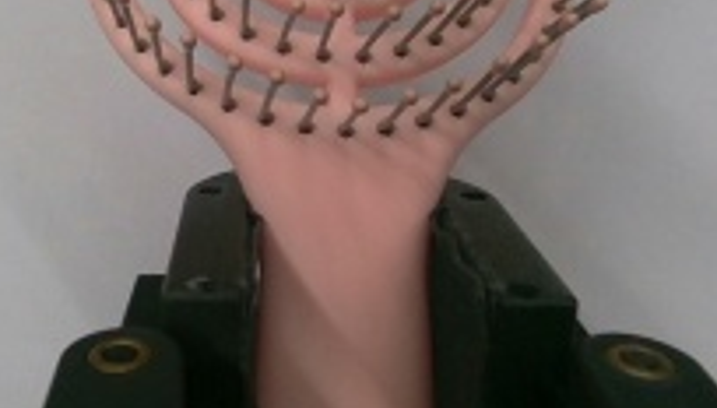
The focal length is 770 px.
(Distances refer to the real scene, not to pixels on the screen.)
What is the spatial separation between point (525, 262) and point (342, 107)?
0.026 meters

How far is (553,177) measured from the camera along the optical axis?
0.168 metres

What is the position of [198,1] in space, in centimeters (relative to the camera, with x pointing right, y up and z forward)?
(-1.8, 2.3, 8.4)

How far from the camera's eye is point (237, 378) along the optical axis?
0.072 m

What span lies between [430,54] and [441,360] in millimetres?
34

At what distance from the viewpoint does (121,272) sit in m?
0.151

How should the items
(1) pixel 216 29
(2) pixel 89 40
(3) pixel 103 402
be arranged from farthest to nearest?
(2) pixel 89 40
(1) pixel 216 29
(3) pixel 103 402

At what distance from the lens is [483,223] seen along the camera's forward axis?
3.55 inches

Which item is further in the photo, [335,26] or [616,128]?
[616,128]

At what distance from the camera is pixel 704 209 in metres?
0.168

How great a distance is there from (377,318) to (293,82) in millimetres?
28

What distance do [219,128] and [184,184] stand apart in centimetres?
7.4

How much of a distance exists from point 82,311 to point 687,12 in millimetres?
150

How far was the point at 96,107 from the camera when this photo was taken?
0.162m

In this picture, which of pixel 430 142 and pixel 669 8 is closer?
pixel 430 142

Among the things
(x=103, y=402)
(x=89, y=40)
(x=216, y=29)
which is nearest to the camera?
(x=103, y=402)

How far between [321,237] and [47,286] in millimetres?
86

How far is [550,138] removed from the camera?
17.0 cm

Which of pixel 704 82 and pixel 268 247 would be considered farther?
pixel 704 82

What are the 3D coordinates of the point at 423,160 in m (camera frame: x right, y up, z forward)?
(0.007, 0.005, 0.092)

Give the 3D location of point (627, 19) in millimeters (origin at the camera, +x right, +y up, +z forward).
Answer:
(61, 42, 182)

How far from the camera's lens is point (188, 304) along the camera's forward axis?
2.82 inches

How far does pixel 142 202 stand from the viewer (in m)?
0.156
